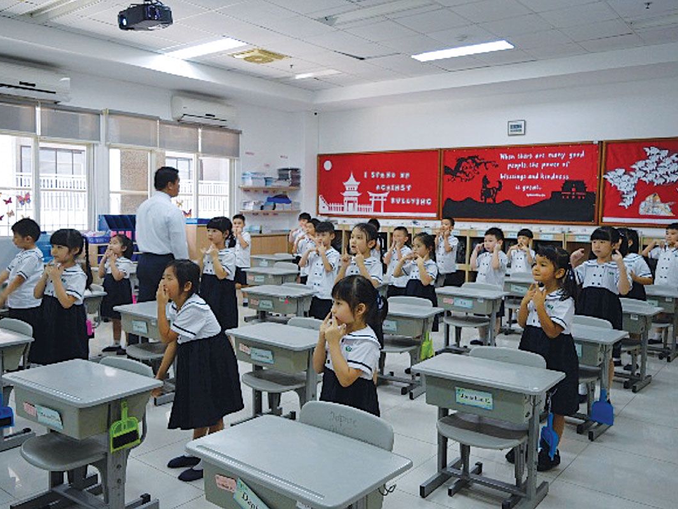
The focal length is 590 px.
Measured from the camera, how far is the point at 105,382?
236 cm

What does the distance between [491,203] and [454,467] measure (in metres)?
6.07

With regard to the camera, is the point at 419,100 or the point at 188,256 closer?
the point at 188,256

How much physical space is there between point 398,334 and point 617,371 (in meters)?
2.19

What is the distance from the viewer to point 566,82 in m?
7.74

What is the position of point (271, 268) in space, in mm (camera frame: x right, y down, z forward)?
(-828, 168, 7207)

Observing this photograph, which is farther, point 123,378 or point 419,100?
point 419,100

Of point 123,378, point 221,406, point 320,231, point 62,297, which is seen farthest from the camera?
point 320,231

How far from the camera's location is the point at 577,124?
8.00 m

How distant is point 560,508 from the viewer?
279 cm

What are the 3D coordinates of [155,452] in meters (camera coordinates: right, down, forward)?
(-1.03, 1.11, 3.28)

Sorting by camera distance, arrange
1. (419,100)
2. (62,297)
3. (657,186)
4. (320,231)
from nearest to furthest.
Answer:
1. (62,297)
2. (320,231)
3. (657,186)
4. (419,100)

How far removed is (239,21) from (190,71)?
201 centimetres

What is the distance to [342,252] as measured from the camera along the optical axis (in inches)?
385

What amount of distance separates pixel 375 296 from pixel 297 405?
6.33 feet

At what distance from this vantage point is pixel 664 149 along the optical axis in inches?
293

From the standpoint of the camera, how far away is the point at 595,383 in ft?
12.8

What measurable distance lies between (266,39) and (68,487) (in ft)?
17.2

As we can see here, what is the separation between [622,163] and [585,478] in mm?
5663

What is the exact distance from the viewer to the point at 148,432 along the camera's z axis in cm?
359

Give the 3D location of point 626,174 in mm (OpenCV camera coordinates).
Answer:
(3710, -1031, 7682)

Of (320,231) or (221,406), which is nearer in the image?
(221,406)

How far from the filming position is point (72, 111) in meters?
7.39
